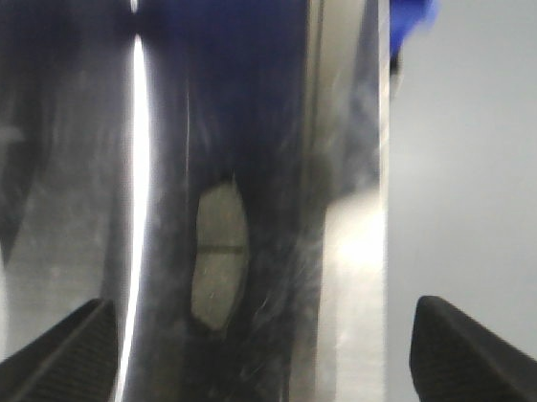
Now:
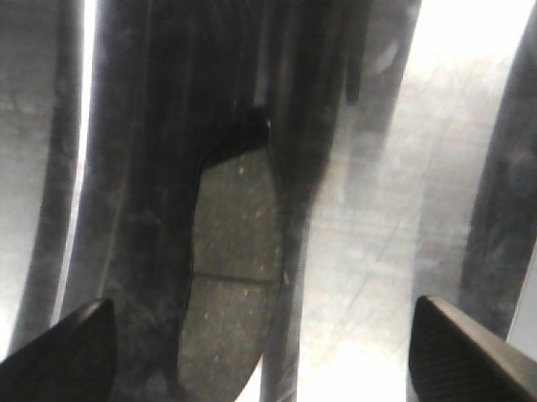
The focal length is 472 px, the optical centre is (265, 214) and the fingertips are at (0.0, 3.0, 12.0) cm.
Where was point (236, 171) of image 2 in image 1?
[217, 195]
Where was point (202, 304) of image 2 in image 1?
[202, 266]
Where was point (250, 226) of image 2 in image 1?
[226, 221]
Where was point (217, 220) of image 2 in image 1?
[209, 220]
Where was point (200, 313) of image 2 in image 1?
[202, 271]
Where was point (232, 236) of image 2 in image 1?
[217, 227]
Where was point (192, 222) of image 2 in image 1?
[196, 223]
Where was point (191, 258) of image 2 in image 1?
[196, 242]
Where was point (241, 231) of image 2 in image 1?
[222, 224]
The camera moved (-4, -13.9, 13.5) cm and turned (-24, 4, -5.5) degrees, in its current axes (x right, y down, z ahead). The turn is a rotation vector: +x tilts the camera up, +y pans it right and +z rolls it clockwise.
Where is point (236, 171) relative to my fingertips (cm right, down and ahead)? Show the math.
Match in image 1: (217, 195)
Lens distortion: small
With the camera's turn undone = (217, 195) rotated by (24, -4, 5.5) degrees = (188, -28)
Shift in y = -28 - 171 = -199 px
Pixels from centre = -28 - 214 = -242 px
Depth = (focal length * move down - pixels from centre * move ahead) / shift = (472 * (-13.9) - (-242) * 13.5) / (-199) = (-6560.8 - (-3267)) / (-199) = -3293.8 / (-199) = 16.6 cm
Right of the camera = (x - centre x) * depth / focal length = (236 - 265) * 16.6 / 472 = -1.0 cm
Down from the camera = (y - centre y) * depth / focal length = (171 - 214) * 16.6 / 472 = -1.5 cm
Offset = (right, down, depth) - fingertips = (-1.0, -1.5, 16.6) - (0.0, 3.0, 12.0) = (-1.0, -4.5, 4.6) cm
Is that point where the fingertips would close? no
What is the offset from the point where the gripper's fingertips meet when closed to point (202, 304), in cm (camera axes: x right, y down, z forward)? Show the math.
Match in image 1: (202, 266)
Lens distortion: small
With the camera's turn undone = (202, 266) rotated by (24, -4, 5.5) degrees = (169, 54)
Shift in y = 54 - 304 = -250 px
Pixels from centre = 54 - 214 = -160 px
Depth = (focal length * move down - pixels from centre * move ahead) / shift = (472 * (-13.9) - (-160) * 13.5) / (-250) = (-6560.8 - (-2160)) / (-250) = -4400.8 / (-250) = 17.6 cm
Right of the camera = (x - centre x) * depth / focal length = (202 - 265) * 17.6 / 472 = -2.3 cm
Down from the camera = (y - centre y) * depth / focal length = (304 - 214) * 17.6 / 472 = 3.4 cm
Offset = (right, down, depth) - fingertips = (-2.3, 3.4, 17.6) - (0.0, 3.0, 12.0) = (-2.3, 0.4, 5.6) cm
Is that point where the fingertips would close? no
